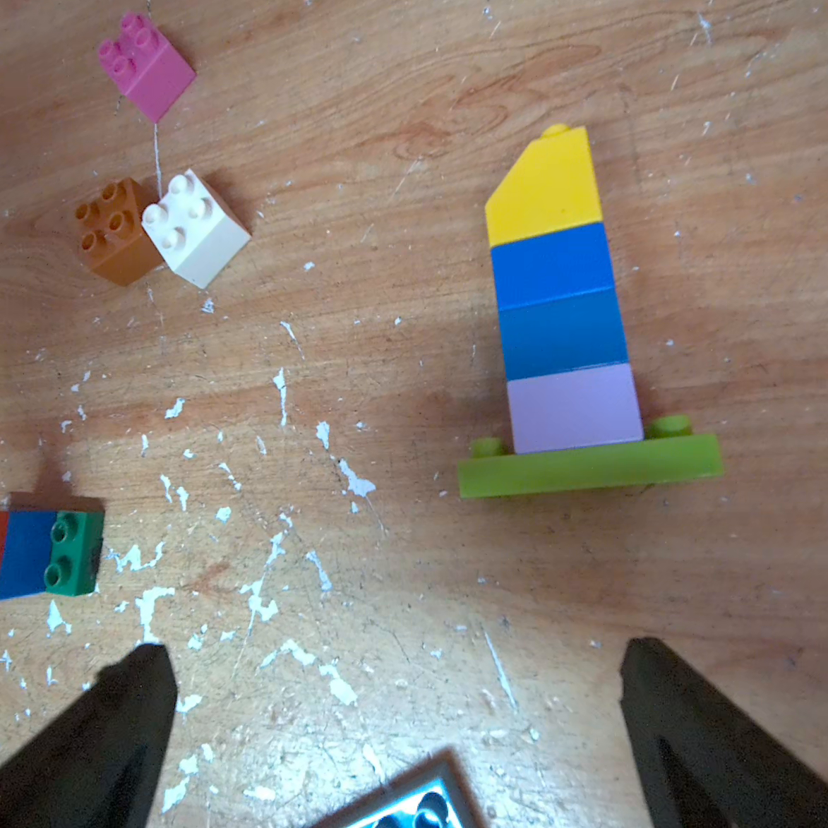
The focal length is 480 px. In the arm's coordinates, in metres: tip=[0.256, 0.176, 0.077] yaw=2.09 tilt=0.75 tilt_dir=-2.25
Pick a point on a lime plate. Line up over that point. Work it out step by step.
Lime plate: pixel (588, 473)
Where the gripper would land: (463, 605)
Error right in the picture ≈ 0.040 m
Error up in the picture ≈ 0.037 m
Picture right, in the arm's axes = (cos(yaw), sin(yaw)) = (cos(2.09), sin(2.09)) = (-0.496, 0.868)
Picture up, in the arm's axes = (-sin(yaw), cos(yaw)) = (-0.868, -0.496)
Move = error right × picture right + error up × picture up = 0.040 × (-0.496, 0.868) + 0.037 × (-0.868, -0.496) = (-0.052, 0.016) m
Target = tip + move = (0.256, 0.176) + (-0.052, 0.016) = (0.204, 0.192) m
Length of the move = √((-0.052)² + 0.016²) = 0.054 m
Lined up already (within 0.02 m)? 0.054 ≥ 0.02, so no
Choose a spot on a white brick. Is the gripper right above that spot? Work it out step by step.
White brick: pixel (195, 228)
Where the gripper would land: (463, 605)
Error right in the picture ≈ -0.105 m
Error up in the picture ≈ 0.133 m
Picture right, in the arm's axes = (cos(yaw), sin(yaw)) = (cos(2.09), sin(2.09)) = (-0.496, 0.868)
Picture up, in the arm's axes = (-sin(yaw), cos(yaw)) = (-0.868, -0.496)
Move = error right × picture right + error up × picture up = -0.105 × (-0.496, 0.868) + 0.133 × (-0.868, -0.496) = (-0.063, -0.157) m
Target = tip + move = (0.256, 0.176) + (-0.063, -0.157) = (0.193, 0.019) m
Length of the move = √((-0.063)² + (-0.157)²) = 0.169 m
Lined up (within 0.02 m)? 0.169 ≥ 0.02, so no
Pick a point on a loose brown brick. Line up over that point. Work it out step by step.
Loose brown brick: pixel (111, 232)
Where the gripper would land: (463, 605)
Error right in the picture ≈ -0.147 m
Error up in the picture ≈ 0.137 m
Picture right, in the arm's axes = (cos(yaw), sin(yaw)) = (cos(2.09), sin(2.09)) = (-0.496, 0.868)
Picture up, in the arm's axes = (-sin(yaw), cos(yaw)) = (-0.868, -0.496)
Move = error right × picture right + error up × picture up = -0.147 × (-0.496, 0.868) + 0.137 × (-0.868, -0.496) = (-0.046, -0.196) m
Target = tip + move = (0.256, 0.176) + (-0.046, -0.196) = (0.210, -0.020) m
Length of the move = √((-0.046)² + (-0.196)²) = 0.201 m
Lined up already (within 0.02 m)? 0.201 ≥ 0.02, so no
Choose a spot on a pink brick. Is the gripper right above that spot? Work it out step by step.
Pink brick: pixel (147, 66)
Where the gripper would land: (463, 605)
Error right in the picture ≈ -0.141 m
Error up in the picture ≈ 0.219 m
Picture right, in the arm's axes = (cos(yaw), sin(yaw)) = (cos(2.09), sin(2.09)) = (-0.496, 0.868)
Picture up, in the arm's axes = (-sin(yaw), cos(yaw)) = (-0.868, -0.496)
Move = error right × picture right + error up × picture up = -0.141 × (-0.496, 0.868) + 0.219 × (-0.868, -0.496) = (-0.120, -0.231) m
Target = tip + move = (0.256, 0.176) + (-0.120, -0.231) = (0.136, -0.055) m
Length of the move = √((-0.120)² + (-0.231)²) = 0.260 m
Lined up (within 0.02 m)? 0.260 ≥ 0.02, so no
